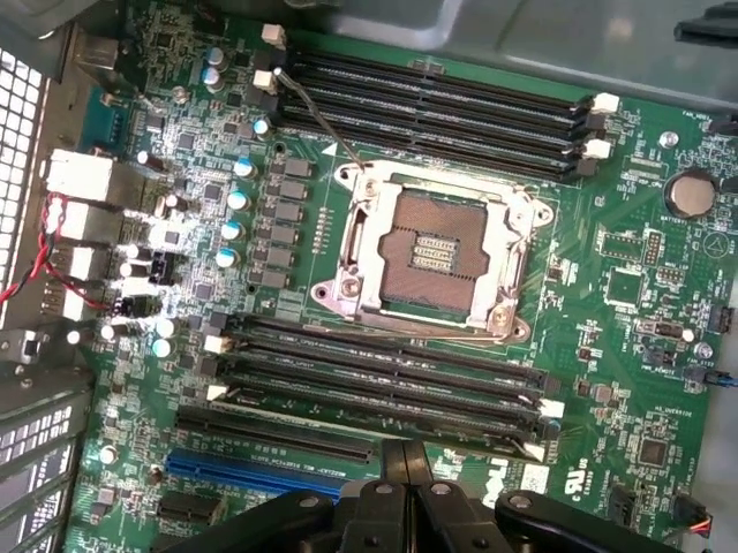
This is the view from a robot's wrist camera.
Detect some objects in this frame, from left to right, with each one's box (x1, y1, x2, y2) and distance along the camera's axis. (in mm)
- red and black cable: [0, 192, 108, 310], 186 mm
- green motherboard: [66, 2, 738, 553], 213 mm

